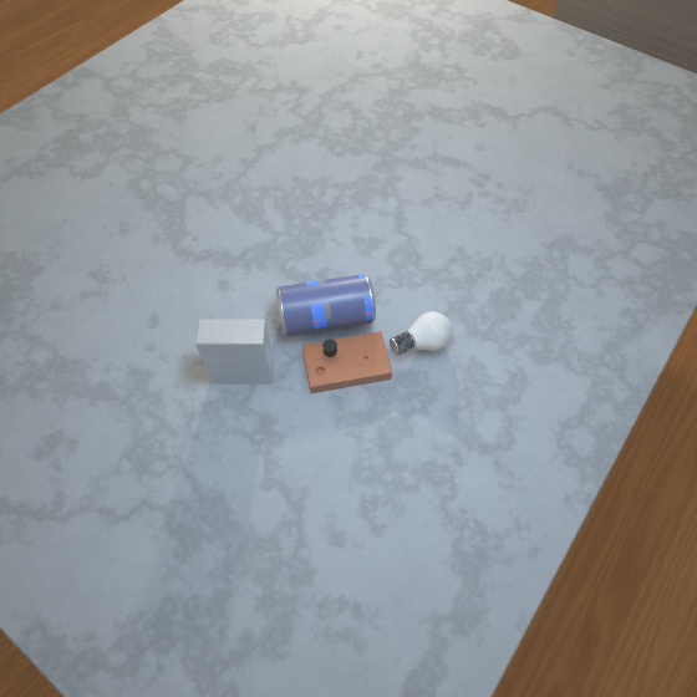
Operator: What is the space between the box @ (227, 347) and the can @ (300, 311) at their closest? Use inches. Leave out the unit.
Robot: 1
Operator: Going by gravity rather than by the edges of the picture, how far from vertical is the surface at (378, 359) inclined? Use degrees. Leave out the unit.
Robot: 90
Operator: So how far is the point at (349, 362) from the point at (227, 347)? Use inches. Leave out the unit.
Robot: 6
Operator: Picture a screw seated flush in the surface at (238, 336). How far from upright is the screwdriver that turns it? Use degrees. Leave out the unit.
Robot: 1
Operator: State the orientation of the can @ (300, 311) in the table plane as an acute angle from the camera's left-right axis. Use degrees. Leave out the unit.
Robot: 11
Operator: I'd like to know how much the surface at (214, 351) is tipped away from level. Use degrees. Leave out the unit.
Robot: 90
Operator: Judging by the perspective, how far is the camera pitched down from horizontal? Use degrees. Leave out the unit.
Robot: 60
